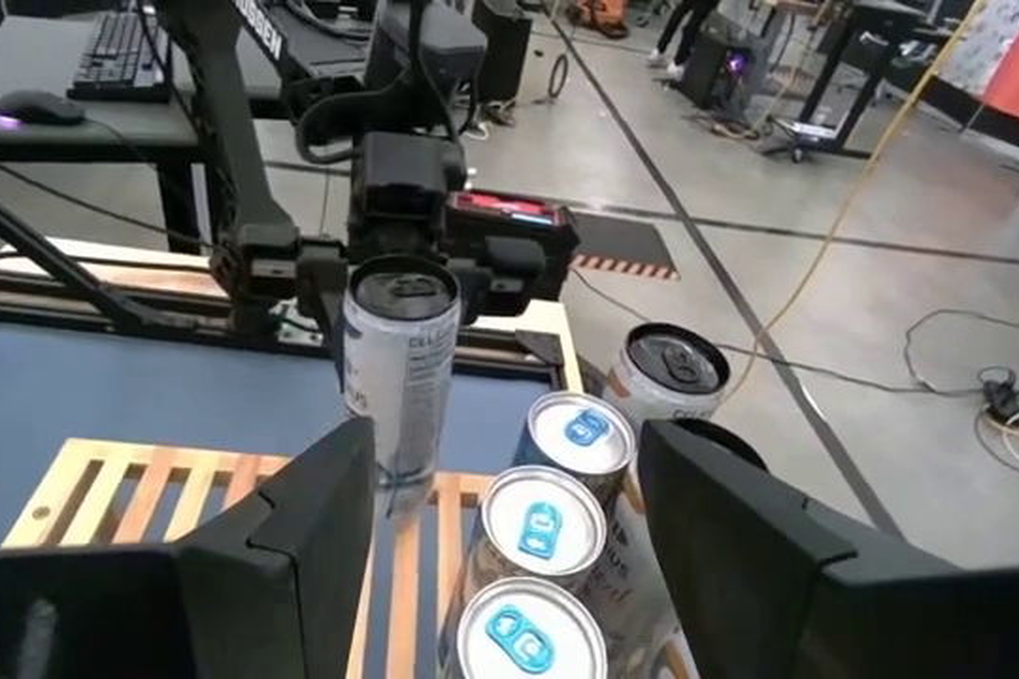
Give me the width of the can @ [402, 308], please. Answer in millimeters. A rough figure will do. 56
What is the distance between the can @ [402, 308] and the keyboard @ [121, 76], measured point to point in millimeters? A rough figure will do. 1035
